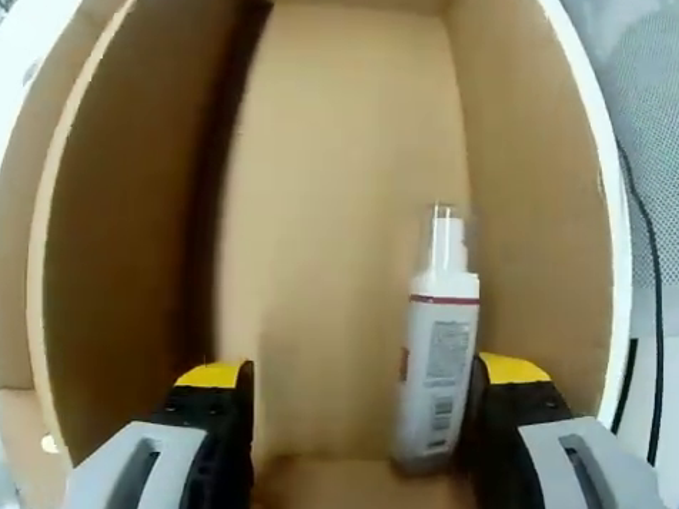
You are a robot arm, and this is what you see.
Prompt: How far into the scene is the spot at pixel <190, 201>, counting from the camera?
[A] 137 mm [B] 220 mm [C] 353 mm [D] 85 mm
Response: [A]

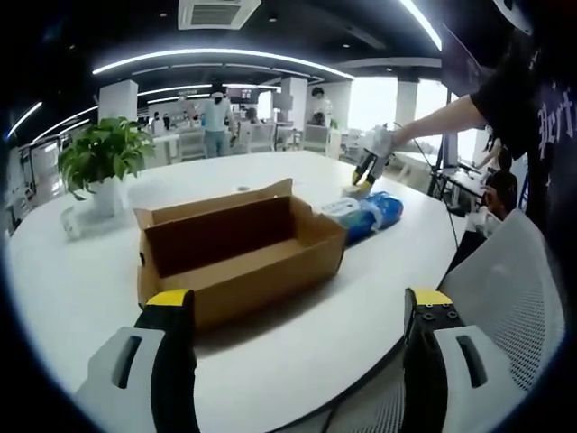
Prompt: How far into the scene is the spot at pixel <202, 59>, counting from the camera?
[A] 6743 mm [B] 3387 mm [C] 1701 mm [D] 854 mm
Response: [B]

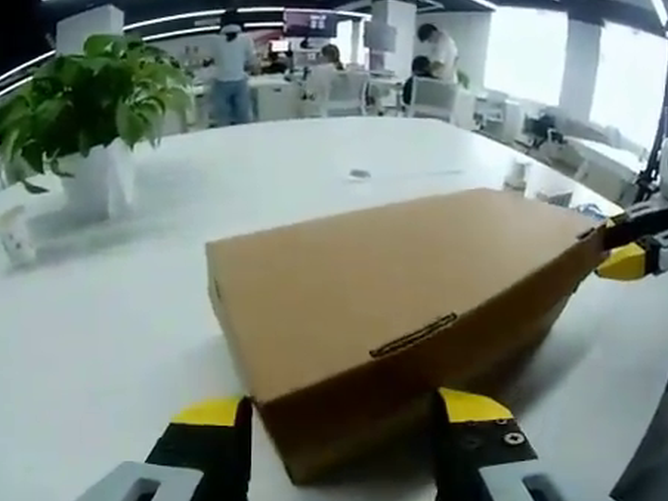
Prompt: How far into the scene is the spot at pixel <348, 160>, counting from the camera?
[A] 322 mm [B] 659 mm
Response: [B]

